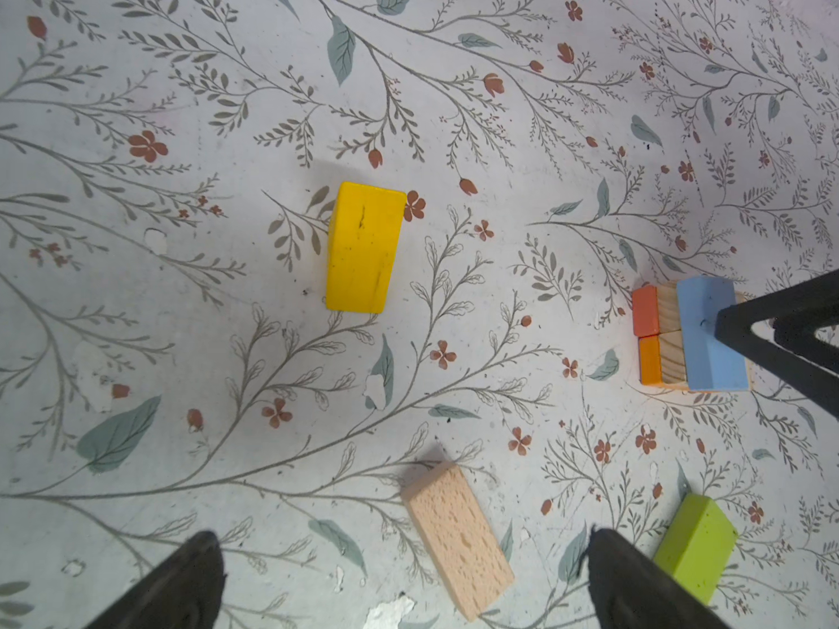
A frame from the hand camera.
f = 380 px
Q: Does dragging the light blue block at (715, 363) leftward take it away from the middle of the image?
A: no
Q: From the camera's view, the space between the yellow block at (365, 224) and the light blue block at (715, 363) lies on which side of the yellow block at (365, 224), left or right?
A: right
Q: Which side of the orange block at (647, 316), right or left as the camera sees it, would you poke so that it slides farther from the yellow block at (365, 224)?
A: left
